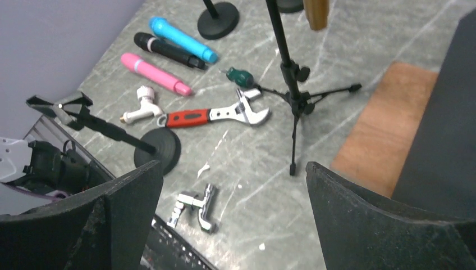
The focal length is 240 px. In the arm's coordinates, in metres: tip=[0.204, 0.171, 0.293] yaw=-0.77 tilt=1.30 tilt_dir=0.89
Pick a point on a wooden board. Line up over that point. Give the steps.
Wooden board: at (369, 160)
Going straight down, the gripper lands at: (296, 211)
Offset right in the image ≈ 0.121 m
Offset up in the image ≈ 0.070 m
Image right, in the arm's axes = (cos(yaw), sin(yaw)) = (cos(-0.77), sin(-0.77)) = (0.718, -0.696)
Image up, in the arm's axes = (-sin(yaw), cos(yaw)) = (0.696, 0.718)
Move = offset right × image right + offset up × image up = 0.121 × (0.718, -0.696) + 0.070 × (0.696, 0.718) = (0.136, -0.034) m
Target = tip + move = (0.204, 0.171) + (0.136, -0.034) = (0.340, 0.137) m
Length of the move = √(0.136² + (-0.034)²) = 0.140 m
Lined up already (within 0.02 m)? 0.140 ≥ 0.02, so no
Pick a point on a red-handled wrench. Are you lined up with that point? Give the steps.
Red-handled wrench: at (187, 118)
Going straight down, the gripper lands at: (296, 211)
Offset right in the image ≈ -0.206 m
Offset up in the image ≈ 0.193 m
Image right, in the arm's axes = (cos(yaw), sin(yaw)) = (cos(-0.77), sin(-0.77)) = (0.718, -0.696)
Image up, in the arm's axes = (-sin(yaw), cos(yaw)) = (0.696, 0.718)
Move = offset right × image right + offset up × image up = -0.206 × (0.718, -0.696) + 0.193 × (0.696, 0.718) = (-0.014, 0.282) m
Target = tip + move = (0.204, 0.171) + (-0.014, 0.282) = (0.190, 0.453) m
Length of the move = √((-0.014)² + 0.282²) = 0.282 m
Lined up (within 0.02 m)? 0.282 ≥ 0.02, so no
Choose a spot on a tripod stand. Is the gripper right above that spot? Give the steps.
Tripod stand: at (298, 98)
Going straight down, the gripper lands at: (296, 211)
Offset right in the image ≈ 0.028 m
Offset up in the image ≈ 0.161 m
Image right, in the arm's axes = (cos(yaw), sin(yaw)) = (cos(-0.77), sin(-0.77)) = (0.718, -0.696)
Image up, in the arm's axes = (-sin(yaw), cos(yaw)) = (0.696, 0.718)
Move = offset right × image right + offset up × image up = 0.028 × (0.718, -0.696) + 0.161 × (0.696, 0.718) = (0.132, 0.096) m
Target = tip + move = (0.204, 0.171) + (0.132, 0.096) = (0.336, 0.267) m
Length of the move = √(0.132² + 0.096²) = 0.163 m
Lined up (within 0.02 m)? 0.163 ≥ 0.02, so no
